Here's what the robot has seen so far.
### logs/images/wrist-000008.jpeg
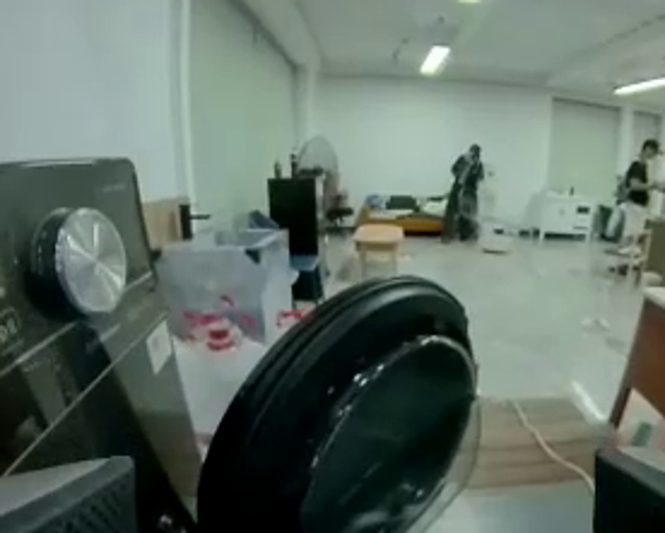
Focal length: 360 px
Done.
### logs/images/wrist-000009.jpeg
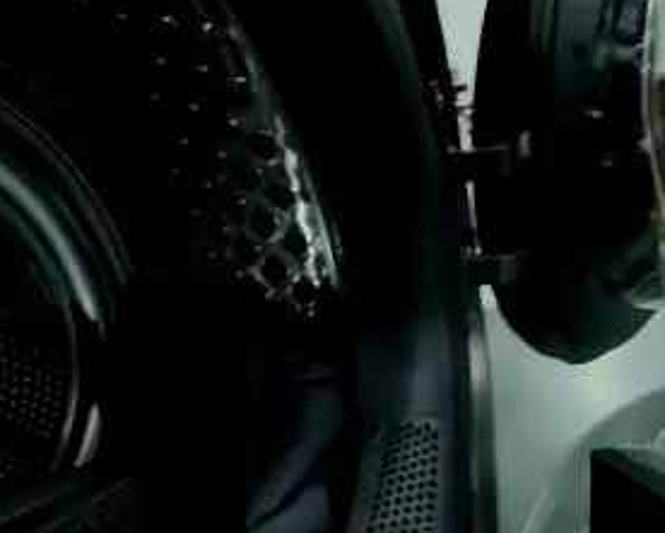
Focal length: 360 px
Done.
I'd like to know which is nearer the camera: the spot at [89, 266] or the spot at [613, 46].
the spot at [613, 46]
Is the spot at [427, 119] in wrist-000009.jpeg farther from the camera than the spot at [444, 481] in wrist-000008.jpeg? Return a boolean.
false
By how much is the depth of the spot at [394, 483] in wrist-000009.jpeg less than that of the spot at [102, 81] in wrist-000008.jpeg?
39.1 in
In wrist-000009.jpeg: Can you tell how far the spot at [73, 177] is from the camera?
15.6 in
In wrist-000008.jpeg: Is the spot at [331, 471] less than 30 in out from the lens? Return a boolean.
true
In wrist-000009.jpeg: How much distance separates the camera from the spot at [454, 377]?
8.3 in
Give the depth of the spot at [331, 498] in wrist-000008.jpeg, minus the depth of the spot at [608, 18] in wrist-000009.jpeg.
7.2 in
